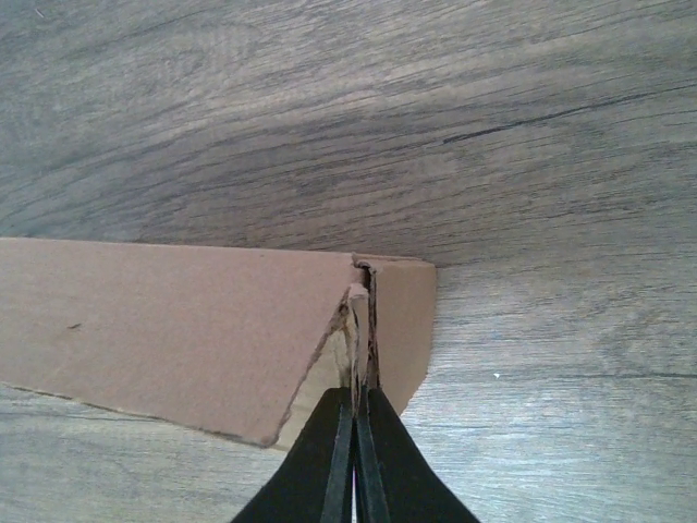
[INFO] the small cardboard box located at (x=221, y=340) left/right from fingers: left 1.1 inches
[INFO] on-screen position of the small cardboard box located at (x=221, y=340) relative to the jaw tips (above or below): above
